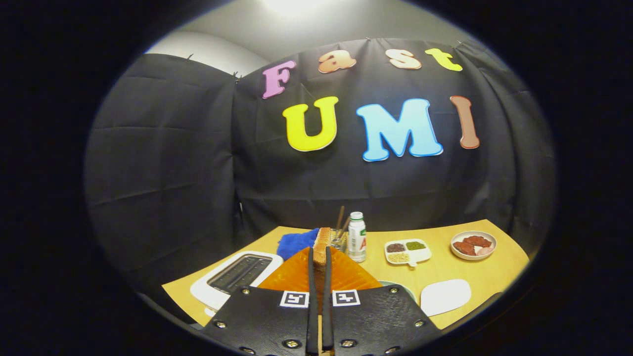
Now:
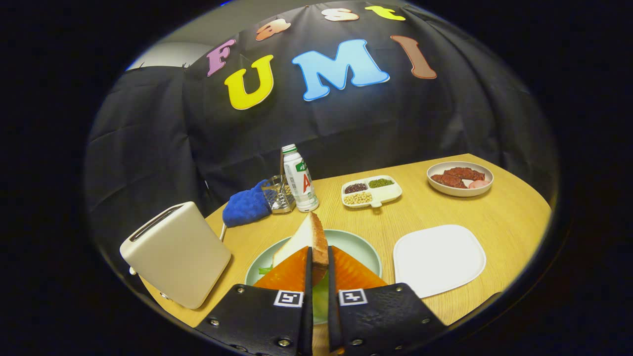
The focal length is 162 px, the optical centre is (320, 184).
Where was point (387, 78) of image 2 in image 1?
[441, 151]
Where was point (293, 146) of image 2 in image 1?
[360, 215]
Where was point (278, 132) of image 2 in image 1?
[333, 183]
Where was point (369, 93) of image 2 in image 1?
[421, 163]
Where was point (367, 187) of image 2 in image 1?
[405, 248]
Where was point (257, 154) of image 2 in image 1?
[307, 197]
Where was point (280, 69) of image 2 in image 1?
[342, 116]
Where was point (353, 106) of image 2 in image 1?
[406, 174]
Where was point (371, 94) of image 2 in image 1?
[423, 164]
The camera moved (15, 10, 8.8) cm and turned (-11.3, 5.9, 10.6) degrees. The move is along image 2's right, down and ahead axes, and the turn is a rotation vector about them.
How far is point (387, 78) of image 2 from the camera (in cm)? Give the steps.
In image 1: (441, 151)
Lens distortion: too large to triangulate
Estimated depth ≈ 45.9 cm
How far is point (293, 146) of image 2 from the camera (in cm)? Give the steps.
In image 1: (360, 215)
Lens distortion: too large to triangulate
Estimated depth ≈ 40.3 cm
